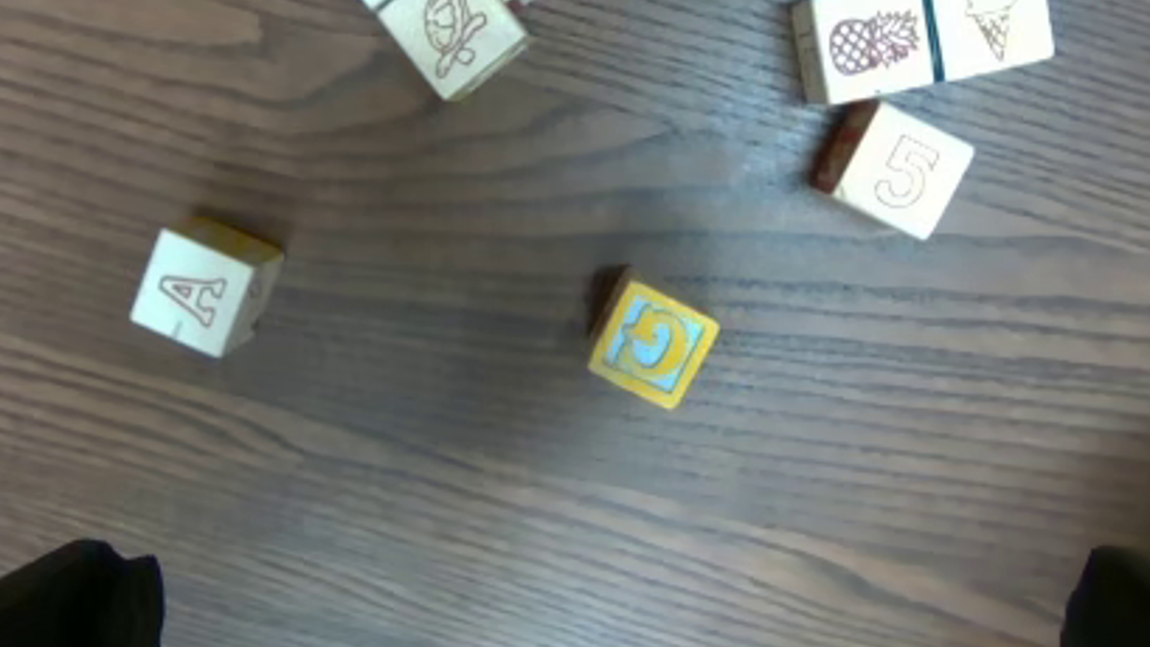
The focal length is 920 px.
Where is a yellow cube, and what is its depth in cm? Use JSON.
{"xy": [653, 336], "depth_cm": 26.5}
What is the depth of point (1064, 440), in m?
0.299
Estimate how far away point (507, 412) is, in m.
0.302
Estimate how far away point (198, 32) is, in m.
0.283
